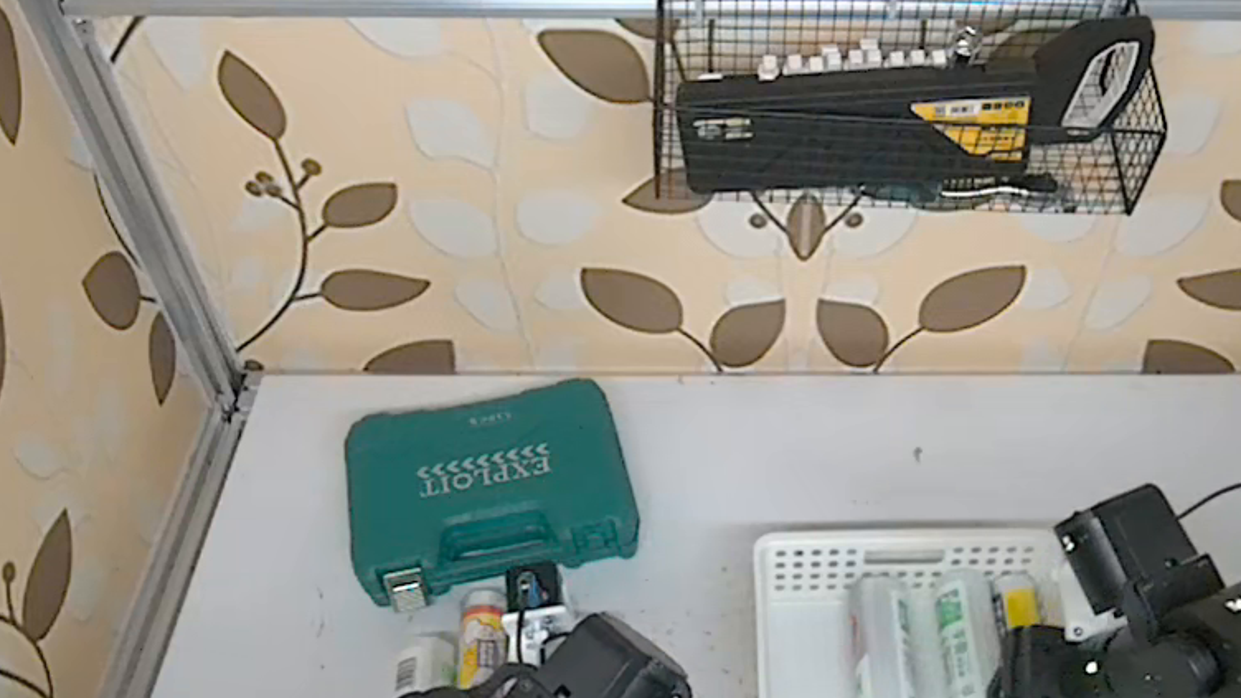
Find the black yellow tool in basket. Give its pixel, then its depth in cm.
(981, 116), 82.9 cm
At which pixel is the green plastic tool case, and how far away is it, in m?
(416, 479), 1.084 m
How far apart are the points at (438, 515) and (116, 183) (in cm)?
39.9
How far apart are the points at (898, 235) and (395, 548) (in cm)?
53.8
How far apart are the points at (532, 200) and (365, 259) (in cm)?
17.9
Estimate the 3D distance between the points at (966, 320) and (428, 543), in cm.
56.4
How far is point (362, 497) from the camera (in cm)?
107.2
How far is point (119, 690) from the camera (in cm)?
106.2
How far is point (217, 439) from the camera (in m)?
1.248
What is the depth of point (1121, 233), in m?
1.129
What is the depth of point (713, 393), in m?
1.233
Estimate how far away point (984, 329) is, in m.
1.214
